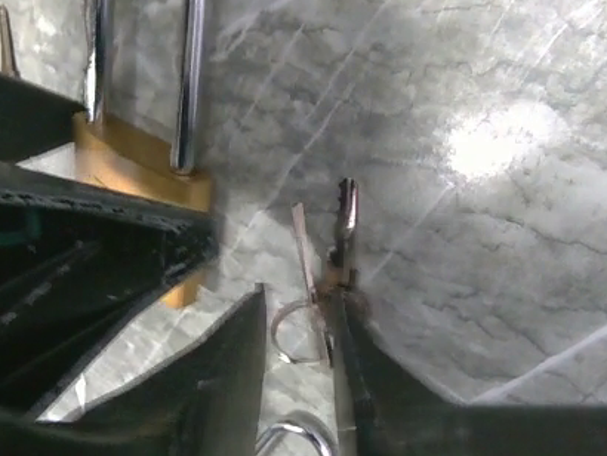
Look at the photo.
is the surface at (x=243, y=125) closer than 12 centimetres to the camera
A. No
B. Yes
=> A
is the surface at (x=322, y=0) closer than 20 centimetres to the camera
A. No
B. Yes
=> B
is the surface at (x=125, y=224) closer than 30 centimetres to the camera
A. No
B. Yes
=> B
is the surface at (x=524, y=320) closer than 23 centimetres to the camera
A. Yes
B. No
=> A
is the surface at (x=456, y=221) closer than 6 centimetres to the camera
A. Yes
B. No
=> B
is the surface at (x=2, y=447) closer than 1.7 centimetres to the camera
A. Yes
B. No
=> B
